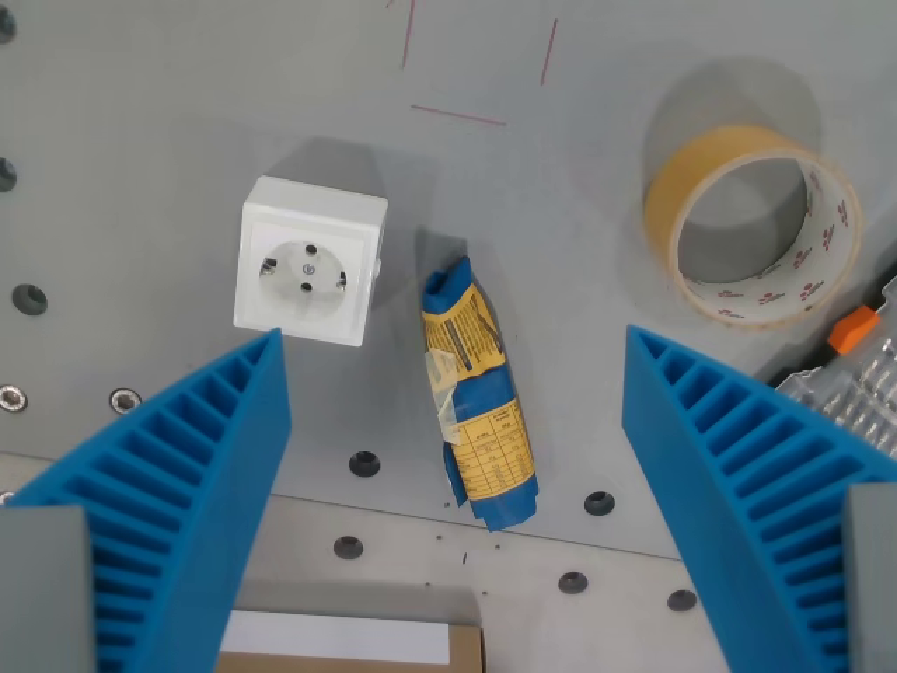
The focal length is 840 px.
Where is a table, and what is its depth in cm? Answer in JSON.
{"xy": [142, 125], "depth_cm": 40.1}
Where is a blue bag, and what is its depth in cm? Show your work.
Location: (480, 414)
Endpoints: (445, 268), (504, 528)
Size in the image = √((504 − 445)² + (528 − 268)²) = 267 px
Physical size ≈ 15.0 cm
Depth = focal length × physical size ÷ size in the image = 840 × 15.0 ÷ 267 = 47.2 cm
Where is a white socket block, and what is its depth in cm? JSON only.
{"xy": [310, 258], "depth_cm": 39.8}
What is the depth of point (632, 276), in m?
0.439
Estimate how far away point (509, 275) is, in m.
0.438
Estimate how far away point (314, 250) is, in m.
0.402
